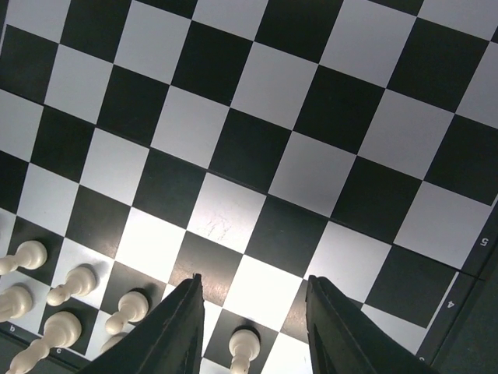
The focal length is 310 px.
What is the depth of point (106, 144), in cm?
15.5
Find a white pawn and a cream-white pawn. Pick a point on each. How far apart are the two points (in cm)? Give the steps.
White pawn: pixel (80, 284), depth ~ 15.8 cm
Cream-white pawn: pixel (29, 256), depth ~ 16.1 cm
Gap in the image plane ~ 3.2 cm
Depth gap = 16.1 - 15.8 = 0.3 cm
Distance = sqrt(gap in the image plane**2 + depth gap**2) = sqrt(3.2**2 + 0.3**2) = 3.2 cm
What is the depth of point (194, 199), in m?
0.152
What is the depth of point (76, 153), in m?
0.158
